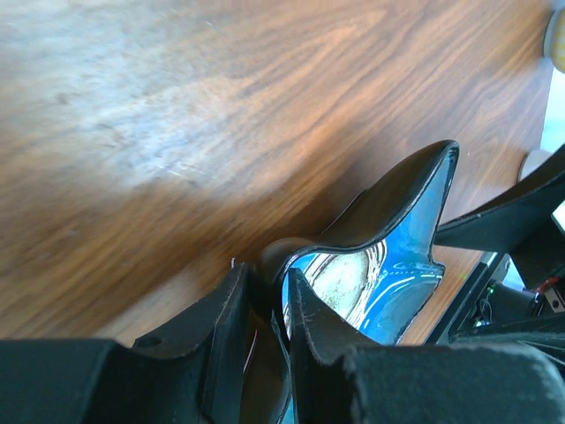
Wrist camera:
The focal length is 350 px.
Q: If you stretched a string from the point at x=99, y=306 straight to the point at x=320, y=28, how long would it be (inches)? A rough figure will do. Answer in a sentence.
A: Going straight from the point at x=99, y=306 to the point at x=320, y=28 covers 6 in.
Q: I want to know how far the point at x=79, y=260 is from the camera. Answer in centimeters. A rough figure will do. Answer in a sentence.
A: Seen from the camera, the point at x=79, y=260 lies at a depth of 12 cm.
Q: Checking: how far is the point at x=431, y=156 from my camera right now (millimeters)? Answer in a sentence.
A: The point at x=431, y=156 is at a depth of 190 mm.
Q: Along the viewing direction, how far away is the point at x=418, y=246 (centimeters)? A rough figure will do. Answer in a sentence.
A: The estimated depth of the point at x=418, y=246 from the camera is 22 cm.
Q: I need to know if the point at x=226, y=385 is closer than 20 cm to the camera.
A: yes
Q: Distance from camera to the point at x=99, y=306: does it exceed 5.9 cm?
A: yes
